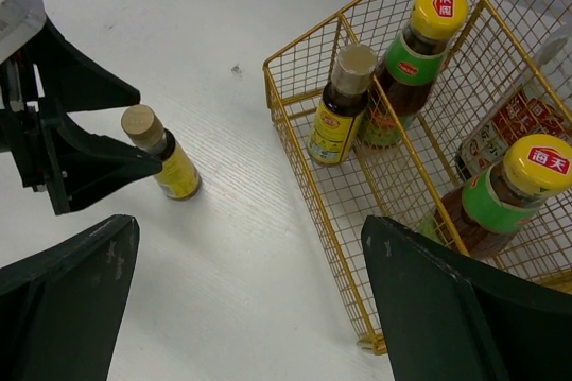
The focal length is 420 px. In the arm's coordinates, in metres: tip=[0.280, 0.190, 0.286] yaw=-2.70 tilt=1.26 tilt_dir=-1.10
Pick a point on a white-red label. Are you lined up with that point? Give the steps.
White-red label: at (542, 156)
Where the gripper would land, going straight down: (278, 302)
Offset right in the image ≈ 0.144 m
Offset up in the image ≈ 0.048 m
Image right, in the arm's axes = (cos(yaw), sin(yaw)) = (cos(-2.70), sin(-2.70)) = (-0.904, -0.427)
Image up, in the arm's axes = (-sin(yaw), cos(yaw)) = (0.427, -0.904)
Move = offset right * image right + offset up * image up = 0.144 * (-0.904, -0.427) + 0.048 * (0.427, -0.904) = (-0.110, -0.105) m
Target = tip + move = (0.280, 0.190) + (-0.110, -0.105) = (0.170, 0.085) m
Length of the move = sqrt((-0.110)^2 + (-0.105)^2) = 0.152 m
Lined up (within 0.02 m)? 0.152 >= 0.02, so no
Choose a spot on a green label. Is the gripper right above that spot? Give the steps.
Green label: at (415, 69)
Where the gripper would land, going straight down: (278, 302)
Offset right in the image ≈ 0.108 m
Offset up in the image ≈ 0.139 m
Image right, in the arm's axes = (cos(yaw), sin(yaw)) = (cos(-2.70), sin(-2.70)) = (-0.904, -0.427)
Image up, in the arm's axes = (-sin(yaw), cos(yaw)) = (0.427, -0.904)
Move = offset right * image right + offset up * image up = 0.108 * (-0.904, -0.427) + 0.139 * (0.427, -0.904) = (-0.038, -0.172) m
Target = tip + move = (0.280, 0.190) + (-0.038, -0.172) = (0.242, 0.018) m
Length of the move = sqrt((-0.038)^2 + (-0.172)^2) = 0.176 m
Lined up (within 0.02 m)? 0.176 >= 0.02, so no
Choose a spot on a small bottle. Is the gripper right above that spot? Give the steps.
Small bottle: at (342, 104)
Where the gripper would land, going straight down: (278, 302)
Offset right in the image ≈ 0.058 m
Offset up in the image ≈ 0.131 m
Image right, in the arm's axes = (cos(yaw), sin(yaw)) = (cos(-2.70), sin(-2.70)) = (-0.904, -0.427)
Image up, in the arm's axes = (-sin(yaw), cos(yaw)) = (0.427, -0.904)
Move = offset right * image right + offset up * image up = 0.058 * (-0.904, -0.427) + 0.131 * (0.427, -0.904) = (0.004, -0.143) m
Target = tip + move = (0.280, 0.190) + (0.004, -0.143) = (0.284, 0.047) m
Length of the move = sqrt(0.004^2 + (-0.143)^2) = 0.143 m
Lined up (within 0.02 m)? 0.143 >= 0.02, so no
